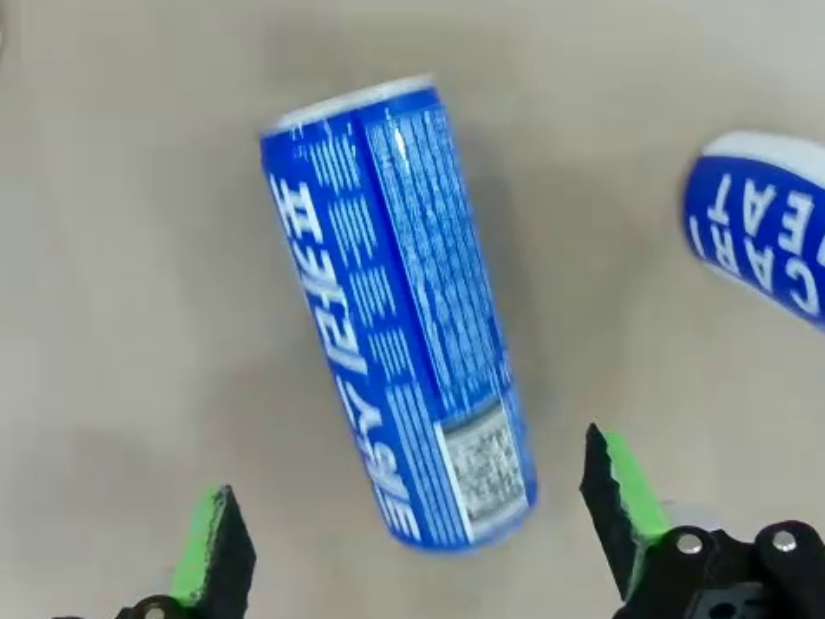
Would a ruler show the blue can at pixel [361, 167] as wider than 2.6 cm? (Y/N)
Y
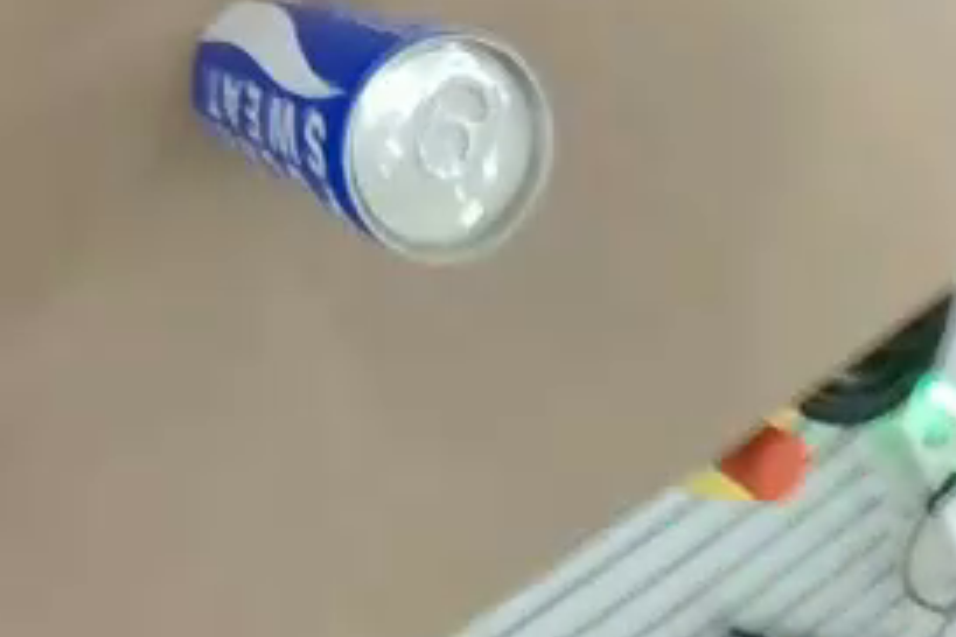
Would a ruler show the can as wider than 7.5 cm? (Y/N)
N
